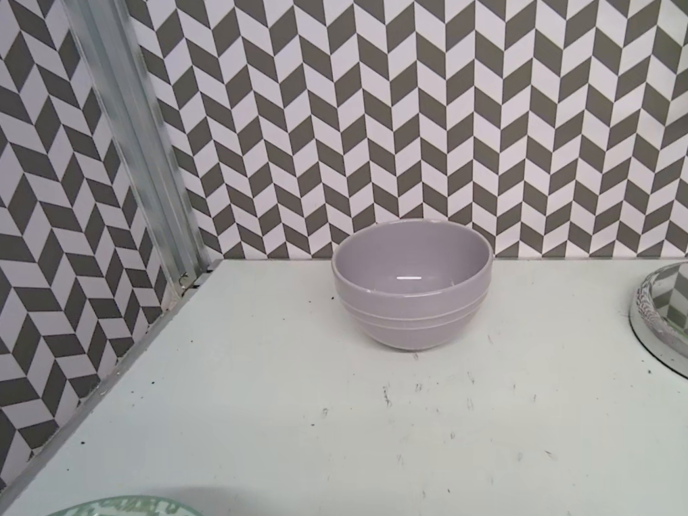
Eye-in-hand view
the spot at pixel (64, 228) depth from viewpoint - 42 cm.
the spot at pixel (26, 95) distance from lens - 40 cm.
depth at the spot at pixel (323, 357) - 36 cm.
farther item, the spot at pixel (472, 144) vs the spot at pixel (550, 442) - The spot at pixel (472, 144).
